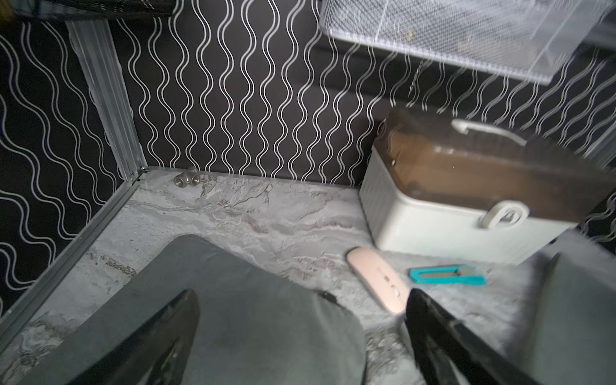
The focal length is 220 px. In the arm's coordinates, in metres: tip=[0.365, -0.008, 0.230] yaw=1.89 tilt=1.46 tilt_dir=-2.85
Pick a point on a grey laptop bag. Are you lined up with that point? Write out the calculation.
Grey laptop bag: pixel (249, 300)
Going straight down, the gripper lands: below the picture
Gap right in the picture ≈ -0.037 m
Gap up in the picture ≈ 0.103 m
Picture right, in the arm's axes = (cos(yaw), sin(yaw)) = (cos(1.89), sin(1.89)) = (-0.314, 0.949)
Picture up, in the arm's axes = (-sin(yaw), cos(yaw)) = (-0.949, -0.314)
Move = gap right × picture right + gap up × picture up = -0.037 × (-0.314, 0.949) + 0.103 × (-0.949, -0.314) = (-0.086, -0.067) m
Goal = tip + move = (0.365, -0.008) + (-0.086, -0.067) = (0.279, -0.075) m
Length of the move = √((-0.086)² + (-0.067)²) = 0.109 m
Lined up (within 0.02 m)? 0.109 ≥ 0.02, so no
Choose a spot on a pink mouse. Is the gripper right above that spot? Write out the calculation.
Pink mouse: pixel (376, 283)
Going straight down, the gripper lands: below the picture
Gap right in the picture ≈ 0.160 m
Gap up in the picture ≈ 0.163 m
Picture right, in the arm's axes = (cos(yaw), sin(yaw)) = (cos(1.89), sin(1.89)) = (-0.314, 0.949)
Picture up, in the arm's axes = (-sin(yaw), cos(yaw)) = (-0.949, -0.314)
Move = gap right × picture right + gap up × picture up = 0.160 × (-0.314, 0.949) + 0.163 × (-0.949, -0.314) = (-0.205, 0.101) m
Goal = tip + move = (0.365, -0.008) + (-0.205, 0.101) = (0.160, 0.093) m
Length of the move = √((-0.205)² + 0.101²) = 0.229 m
Lined up (within 0.02 m)? 0.229 ≥ 0.02, so no
